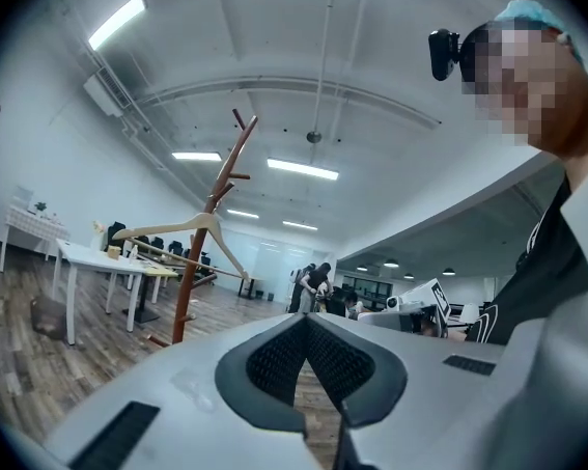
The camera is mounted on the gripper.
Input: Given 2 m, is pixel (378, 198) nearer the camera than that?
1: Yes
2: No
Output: 2: No
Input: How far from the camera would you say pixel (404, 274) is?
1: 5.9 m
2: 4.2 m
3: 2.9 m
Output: 1: 5.9 m
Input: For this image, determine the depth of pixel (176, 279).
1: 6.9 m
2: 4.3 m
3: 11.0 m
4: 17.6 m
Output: 2: 4.3 m
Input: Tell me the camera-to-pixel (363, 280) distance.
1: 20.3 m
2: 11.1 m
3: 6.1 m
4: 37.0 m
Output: 3: 6.1 m
